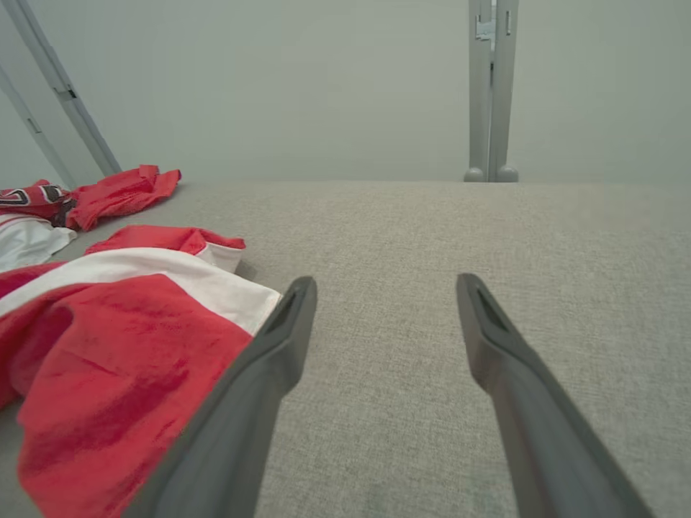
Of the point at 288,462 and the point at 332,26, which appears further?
the point at 332,26

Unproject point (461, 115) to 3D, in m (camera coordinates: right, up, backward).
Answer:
(0.209, 0.259, -0.621)

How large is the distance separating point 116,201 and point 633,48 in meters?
0.751

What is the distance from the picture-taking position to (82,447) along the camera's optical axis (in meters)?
0.176

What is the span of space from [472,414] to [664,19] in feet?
2.012

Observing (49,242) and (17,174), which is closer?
(49,242)

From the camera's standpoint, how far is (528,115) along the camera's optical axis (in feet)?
1.906

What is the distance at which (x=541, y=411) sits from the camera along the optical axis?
0.211 ft

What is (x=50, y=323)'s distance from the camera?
0.672 ft

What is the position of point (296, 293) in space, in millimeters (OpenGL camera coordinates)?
(-14, -10, -102)

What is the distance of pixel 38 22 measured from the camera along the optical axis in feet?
2.704

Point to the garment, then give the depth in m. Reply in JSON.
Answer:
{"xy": [92, 338], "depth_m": 0.189}

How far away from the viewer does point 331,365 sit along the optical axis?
216 millimetres

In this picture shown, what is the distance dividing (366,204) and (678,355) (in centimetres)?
27.2

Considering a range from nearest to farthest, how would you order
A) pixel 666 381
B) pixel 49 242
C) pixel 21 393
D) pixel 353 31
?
pixel 666 381
pixel 21 393
pixel 49 242
pixel 353 31

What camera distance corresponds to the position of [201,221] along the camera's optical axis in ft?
1.358

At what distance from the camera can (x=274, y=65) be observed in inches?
27.19

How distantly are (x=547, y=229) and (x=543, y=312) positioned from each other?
0.097 m
